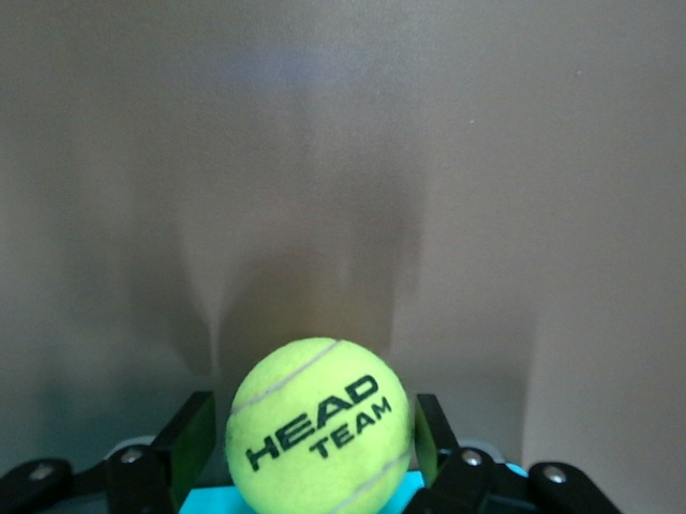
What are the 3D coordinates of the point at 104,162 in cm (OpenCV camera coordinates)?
(-8.8, -3.5, 15.0)

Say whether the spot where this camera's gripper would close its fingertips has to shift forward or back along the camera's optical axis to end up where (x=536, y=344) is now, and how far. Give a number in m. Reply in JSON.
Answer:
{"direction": "forward", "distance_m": 0.031}

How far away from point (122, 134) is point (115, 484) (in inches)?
4.51

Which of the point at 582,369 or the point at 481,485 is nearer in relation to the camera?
the point at 481,485

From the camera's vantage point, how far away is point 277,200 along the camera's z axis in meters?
0.163

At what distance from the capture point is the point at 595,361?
0.202 metres

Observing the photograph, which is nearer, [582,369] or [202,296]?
[202,296]

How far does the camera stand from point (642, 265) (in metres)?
0.194

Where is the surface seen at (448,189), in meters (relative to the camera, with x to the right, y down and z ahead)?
(0.043, -0.029, 0.172)

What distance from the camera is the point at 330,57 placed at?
15.4 cm

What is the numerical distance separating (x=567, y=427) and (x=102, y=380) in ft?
0.718

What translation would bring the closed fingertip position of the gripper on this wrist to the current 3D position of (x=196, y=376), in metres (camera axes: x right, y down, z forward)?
(-0.052, -0.010, 0.010)

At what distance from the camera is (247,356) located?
6.90 inches

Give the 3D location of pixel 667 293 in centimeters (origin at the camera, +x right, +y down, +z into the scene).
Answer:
(15.6, 1.7, 20.0)

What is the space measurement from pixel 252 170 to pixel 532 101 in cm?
11.7

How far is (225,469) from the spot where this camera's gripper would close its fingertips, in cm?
5.9

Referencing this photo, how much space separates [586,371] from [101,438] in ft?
0.738

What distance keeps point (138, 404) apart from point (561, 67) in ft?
0.734

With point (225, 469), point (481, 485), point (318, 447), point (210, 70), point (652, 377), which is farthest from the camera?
point (652, 377)

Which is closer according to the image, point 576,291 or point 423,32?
point 423,32

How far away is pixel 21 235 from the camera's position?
152 mm

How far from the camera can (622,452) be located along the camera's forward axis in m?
0.217

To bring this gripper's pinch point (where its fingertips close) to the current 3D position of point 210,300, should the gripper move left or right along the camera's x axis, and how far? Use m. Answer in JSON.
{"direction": "left", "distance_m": 0.044}

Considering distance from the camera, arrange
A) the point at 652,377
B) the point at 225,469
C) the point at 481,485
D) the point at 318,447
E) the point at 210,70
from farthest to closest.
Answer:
the point at 652,377 → the point at 225,469 → the point at 210,70 → the point at 318,447 → the point at 481,485

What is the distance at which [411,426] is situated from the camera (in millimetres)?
145

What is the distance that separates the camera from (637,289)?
7.75 inches

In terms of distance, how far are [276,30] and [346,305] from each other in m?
0.109
